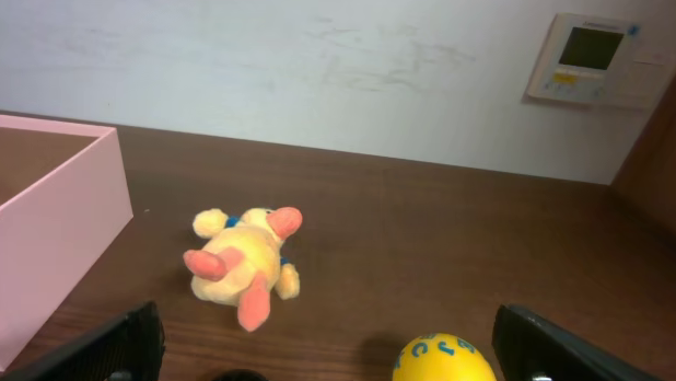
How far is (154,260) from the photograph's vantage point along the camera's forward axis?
336 millimetres

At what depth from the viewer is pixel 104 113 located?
59.4cm

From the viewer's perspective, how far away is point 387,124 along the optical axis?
0.609 meters

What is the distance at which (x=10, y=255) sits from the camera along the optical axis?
22.6cm

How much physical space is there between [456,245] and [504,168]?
11.53 inches

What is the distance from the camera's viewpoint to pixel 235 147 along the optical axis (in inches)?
22.89

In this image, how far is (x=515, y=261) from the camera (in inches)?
16.58

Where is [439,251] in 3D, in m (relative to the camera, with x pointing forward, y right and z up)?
(0.415, 0.118, -0.071)

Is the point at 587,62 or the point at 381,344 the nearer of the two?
the point at 381,344

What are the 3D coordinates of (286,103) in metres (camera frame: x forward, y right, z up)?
(0.590, -0.087, 0.145)

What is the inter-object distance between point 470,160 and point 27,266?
0.617 m

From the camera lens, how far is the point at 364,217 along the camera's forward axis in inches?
17.94

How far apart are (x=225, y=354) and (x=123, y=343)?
0.697 feet

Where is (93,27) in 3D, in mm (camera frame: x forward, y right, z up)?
(529, -372, 248)

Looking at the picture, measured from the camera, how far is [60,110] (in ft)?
1.940

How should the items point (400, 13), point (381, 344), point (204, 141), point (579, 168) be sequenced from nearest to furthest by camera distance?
point (381, 344) < point (400, 13) < point (204, 141) < point (579, 168)

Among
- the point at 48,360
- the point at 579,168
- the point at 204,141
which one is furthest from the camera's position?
the point at 579,168

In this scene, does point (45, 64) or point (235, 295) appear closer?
point (235, 295)

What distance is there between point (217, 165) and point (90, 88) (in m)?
0.272

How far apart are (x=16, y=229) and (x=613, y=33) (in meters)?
0.739

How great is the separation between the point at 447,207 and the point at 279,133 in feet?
1.002

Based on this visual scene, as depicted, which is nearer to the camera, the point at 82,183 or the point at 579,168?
the point at 82,183

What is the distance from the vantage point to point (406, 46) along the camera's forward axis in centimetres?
54.7
